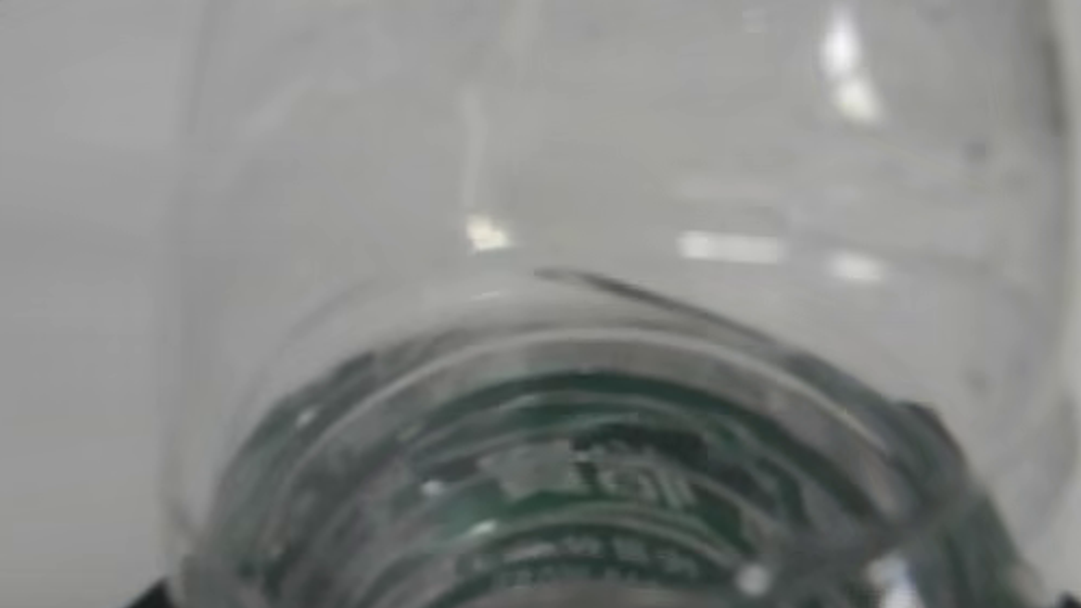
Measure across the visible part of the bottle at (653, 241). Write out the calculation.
Physical size ≈ 24.6 cm
Opposite edges: (179, 241), (1064, 241)
Apparent size = 1064 - 179 = 885 px
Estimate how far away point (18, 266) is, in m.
0.308
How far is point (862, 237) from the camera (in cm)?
28.9
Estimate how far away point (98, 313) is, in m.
0.283
